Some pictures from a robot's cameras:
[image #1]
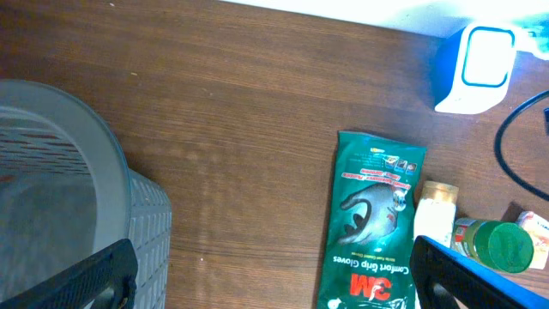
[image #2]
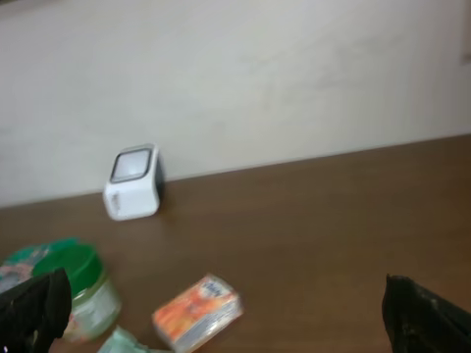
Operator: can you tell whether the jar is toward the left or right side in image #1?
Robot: right
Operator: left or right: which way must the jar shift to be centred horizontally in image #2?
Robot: right
